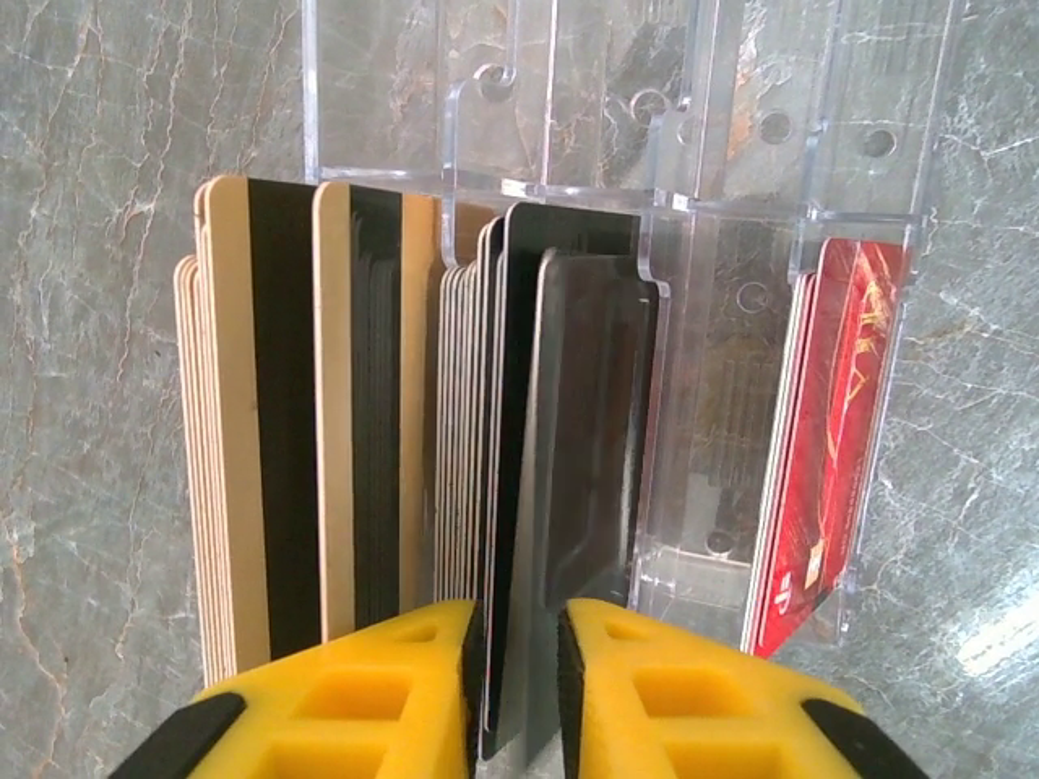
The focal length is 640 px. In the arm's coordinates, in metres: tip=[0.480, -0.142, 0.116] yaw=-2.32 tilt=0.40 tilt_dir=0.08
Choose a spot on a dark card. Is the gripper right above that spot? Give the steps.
Dark card: pixel (569, 487)
Where the gripper would land: (521, 624)
Error right in the image: about 0.006 m
Error up in the image: about 0.019 m
Image right, in the arm's axes = (cos(yaw), sin(yaw)) = (cos(-2.32), sin(-2.32)) = (-0.681, -0.732)
Image up, in the arm's axes = (-sin(yaw), cos(yaw)) = (0.732, -0.681)
Move = error right * image right + error up * image up = 0.006 * (-0.681, -0.732) + 0.019 * (0.732, -0.681) = (0.010, -0.017) m
Goal = tip + move = (0.480, -0.142) + (0.010, -0.017) = (0.490, -0.159) m
Distance to move = sqrt(0.010^2 + (-0.017)^2) = 0.01972 m
Lined up (within 0.02 m)? 0.01972 < 0.02, so yes
